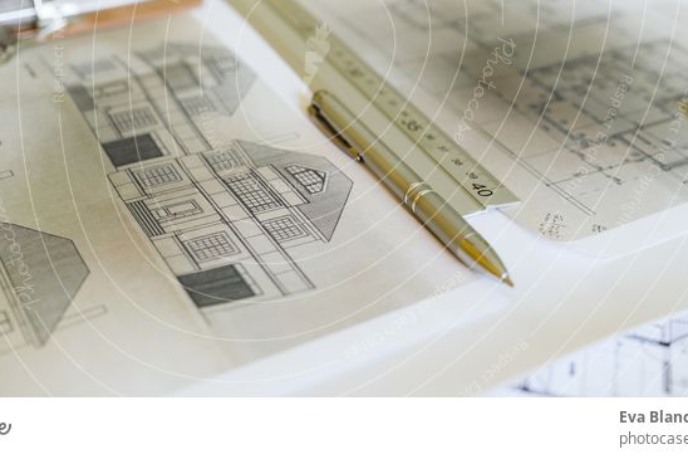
Operator: Has the pen clip located at x=330, y=128 got more than 40 centimeters of space between it and the camera? Return a boolean.
Robot: true
Operator: Has the pen located at x=407, y=186 got more than 100 centimeters of space between it and the camera? Return a boolean.
Robot: false
Operator: Has the spot at pixel x=254, y=145 got more than 100 centimeters of space between it and the camera? Return a boolean.
Robot: false
Operator: Has the spot at pixel x=273, y=150 got more than 40 centimeters of space between it and the camera? Return a boolean.
Robot: true
